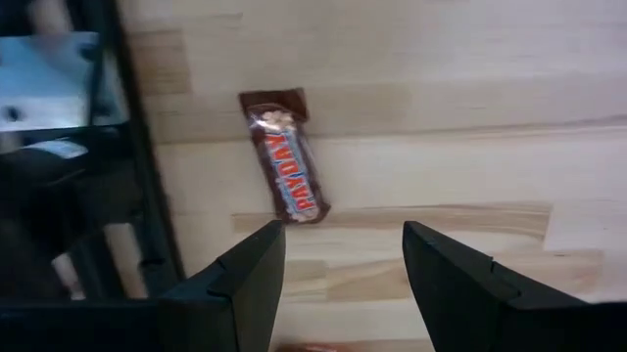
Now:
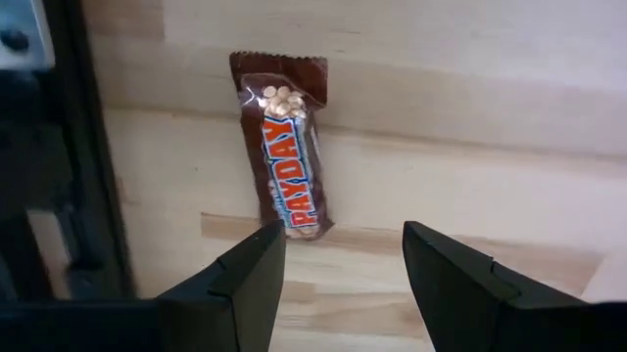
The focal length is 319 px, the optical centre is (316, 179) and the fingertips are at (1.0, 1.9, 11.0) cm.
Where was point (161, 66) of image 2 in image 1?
[191, 110]
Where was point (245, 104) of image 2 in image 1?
[251, 126]
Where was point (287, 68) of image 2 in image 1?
[278, 98]
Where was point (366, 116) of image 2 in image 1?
[343, 123]
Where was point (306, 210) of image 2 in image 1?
[306, 196]
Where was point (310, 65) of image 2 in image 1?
[293, 93]
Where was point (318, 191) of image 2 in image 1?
[313, 181]
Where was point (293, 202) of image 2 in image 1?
[296, 192]
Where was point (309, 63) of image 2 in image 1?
[292, 92]
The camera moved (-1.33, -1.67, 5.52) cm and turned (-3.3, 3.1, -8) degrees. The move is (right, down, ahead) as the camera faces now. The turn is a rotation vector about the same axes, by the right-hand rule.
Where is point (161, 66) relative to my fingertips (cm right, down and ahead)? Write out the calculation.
Same point in image 1: (191, 110)
Lens distortion: small, but the shift is too small to rely on once the turn is undone
Depth ~ 14.6 cm
Right of the camera = (x - centre x) * depth / focal length = (161 - 316) * 14.6 / 319 = -7.1 cm
Down from the camera = (y - centre y) * depth / focal length = (66 - 179) * 14.6 / 319 = -5.2 cm
Offset = (right, down, depth) - fingertips = (-7.1, -5.2, 14.6) - (1.0, 1.9, 11.0) = (-8.1, -7.1, 3.6) cm
Is that point where the fingertips would close? no
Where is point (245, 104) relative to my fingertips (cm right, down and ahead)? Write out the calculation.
Same point in image 1: (251, 126)
Lens distortion: small
Without the rotation = (251, 126) rotated by (3.3, -3.1, 8) degrees = (241, 96)
Disparity in y = 96 - 104 = -8 px, too small to triangulate
Depth ~ 13.3 cm
Right of the camera = (x - centre x) * depth / focal length = (245 - 316) * 13.3 / 319 = -3.0 cm
Down from the camera = (y - centre y) * depth / focal length = (104 - 179) * 13.3 / 319 = -3.1 cm
Offset = (right, down, depth) - fingertips = (-3.0, -3.1, 13.3) - (1.0, 1.9, 11.0) = (-4.0, -5.0, 2.3) cm
Is that point where the fingertips would close? no
